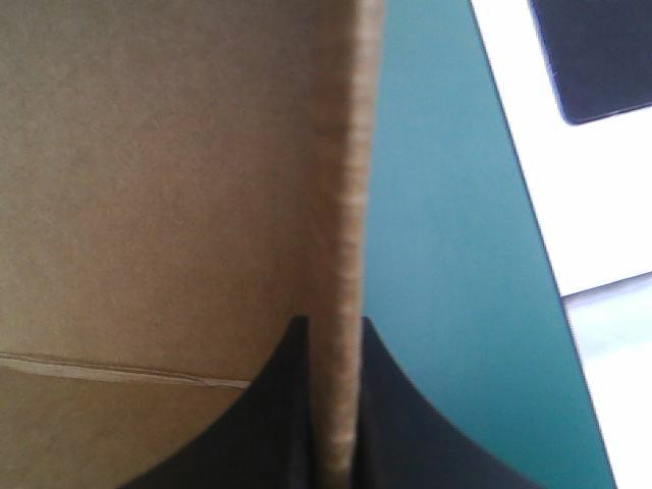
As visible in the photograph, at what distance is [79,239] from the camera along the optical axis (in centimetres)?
17.1

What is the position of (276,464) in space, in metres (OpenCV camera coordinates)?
(-0.006, 0.031, 0.064)

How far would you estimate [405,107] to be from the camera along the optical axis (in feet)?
0.855

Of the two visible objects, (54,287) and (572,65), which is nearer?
(54,287)

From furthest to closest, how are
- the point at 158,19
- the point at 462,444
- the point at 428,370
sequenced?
the point at 428,370 → the point at 158,19 → the point at 462,444

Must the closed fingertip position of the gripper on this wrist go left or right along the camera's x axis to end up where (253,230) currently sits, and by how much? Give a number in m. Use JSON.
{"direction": "left", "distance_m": 0.025}

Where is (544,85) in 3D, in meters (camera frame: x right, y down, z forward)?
(0.114, -0.071, 0.264)

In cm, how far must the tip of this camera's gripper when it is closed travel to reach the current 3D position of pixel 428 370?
14.6

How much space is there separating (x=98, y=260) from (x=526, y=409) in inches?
8.45

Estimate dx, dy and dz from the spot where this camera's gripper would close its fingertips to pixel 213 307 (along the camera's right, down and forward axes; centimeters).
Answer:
(-4.0, -0.2, 5.2)

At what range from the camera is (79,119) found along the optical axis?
162mm

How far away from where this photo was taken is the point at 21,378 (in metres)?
0.183

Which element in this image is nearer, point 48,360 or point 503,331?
point 48,360

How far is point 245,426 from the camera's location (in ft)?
0.244

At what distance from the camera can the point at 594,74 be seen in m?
0.267

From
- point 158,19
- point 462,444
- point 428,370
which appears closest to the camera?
point 462,444

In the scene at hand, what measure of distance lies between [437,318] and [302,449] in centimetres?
19.6

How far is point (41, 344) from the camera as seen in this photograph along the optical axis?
0.181 meters

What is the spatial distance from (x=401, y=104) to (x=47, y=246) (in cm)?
17.4

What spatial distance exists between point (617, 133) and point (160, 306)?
24.3cm

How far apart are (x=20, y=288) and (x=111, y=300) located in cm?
3.2

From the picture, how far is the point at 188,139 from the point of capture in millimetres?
162

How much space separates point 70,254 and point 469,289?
0.183m

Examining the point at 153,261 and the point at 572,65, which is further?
the point at 572,65

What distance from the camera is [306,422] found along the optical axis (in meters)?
0.077

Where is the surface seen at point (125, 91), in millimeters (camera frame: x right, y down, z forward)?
(-63, -41, 160)

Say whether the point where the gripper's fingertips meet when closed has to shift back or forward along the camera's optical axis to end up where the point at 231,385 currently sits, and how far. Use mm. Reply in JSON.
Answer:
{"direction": "forward", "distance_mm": 60}
